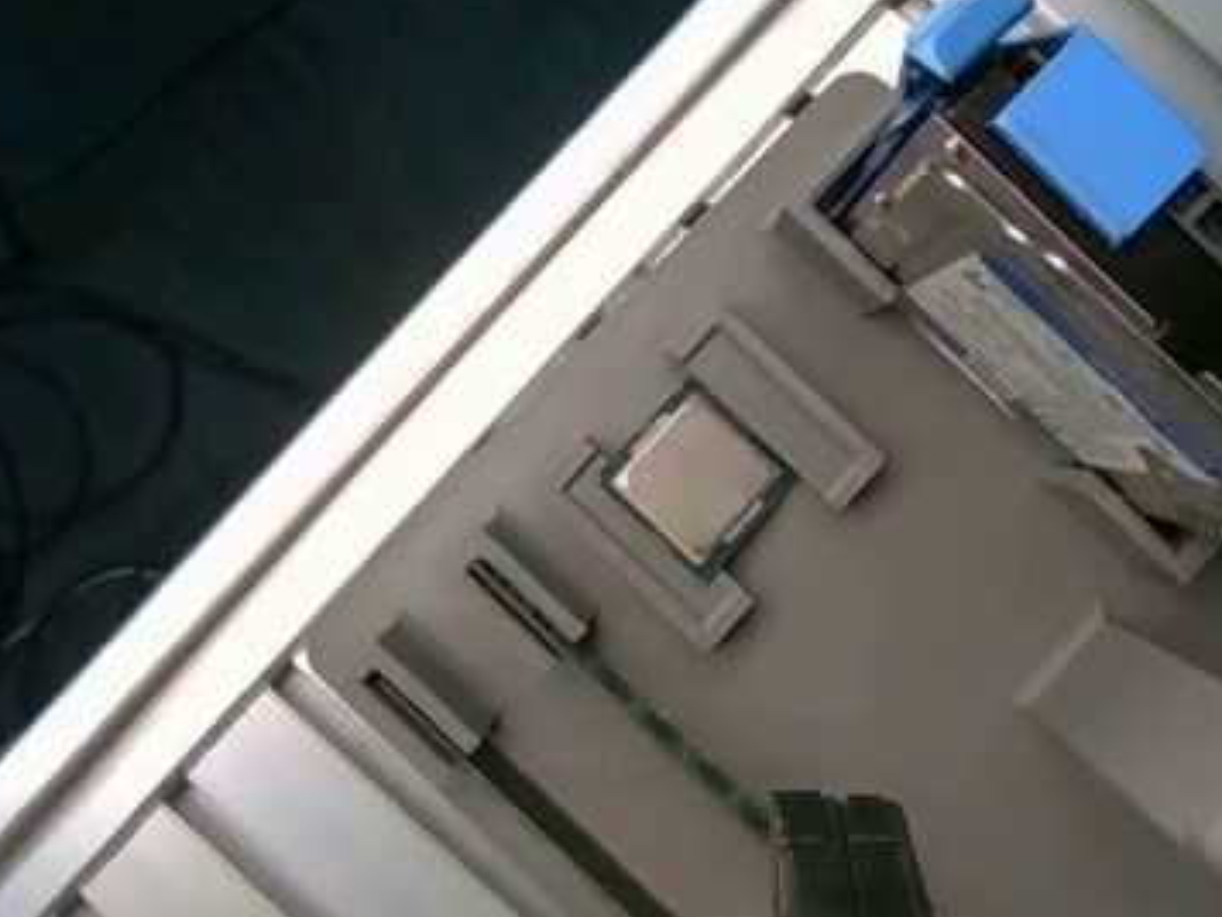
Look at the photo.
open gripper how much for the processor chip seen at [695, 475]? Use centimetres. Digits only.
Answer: 3.7
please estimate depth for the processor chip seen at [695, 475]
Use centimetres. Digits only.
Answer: 33.6
